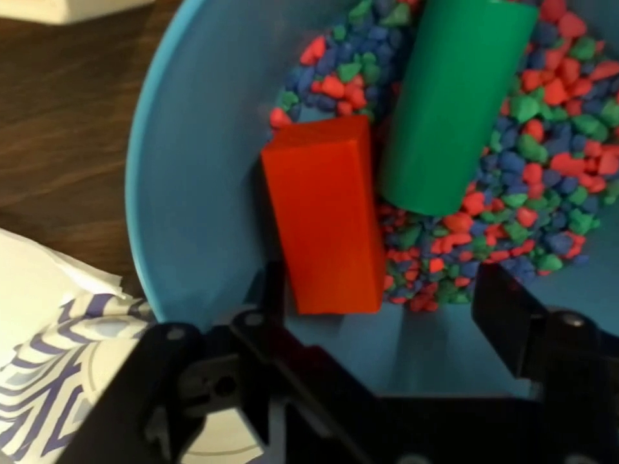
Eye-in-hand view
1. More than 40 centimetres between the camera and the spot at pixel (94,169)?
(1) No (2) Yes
1
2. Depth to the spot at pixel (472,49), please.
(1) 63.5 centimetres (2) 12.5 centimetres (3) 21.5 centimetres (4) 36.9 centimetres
2
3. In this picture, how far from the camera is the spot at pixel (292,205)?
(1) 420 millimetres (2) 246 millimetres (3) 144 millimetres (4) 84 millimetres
3
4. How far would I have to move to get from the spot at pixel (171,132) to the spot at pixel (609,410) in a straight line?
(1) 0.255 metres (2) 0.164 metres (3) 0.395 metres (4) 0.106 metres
4
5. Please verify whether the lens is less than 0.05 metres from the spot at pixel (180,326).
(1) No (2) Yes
1
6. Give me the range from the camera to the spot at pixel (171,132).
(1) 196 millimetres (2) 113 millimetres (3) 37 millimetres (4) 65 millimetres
2
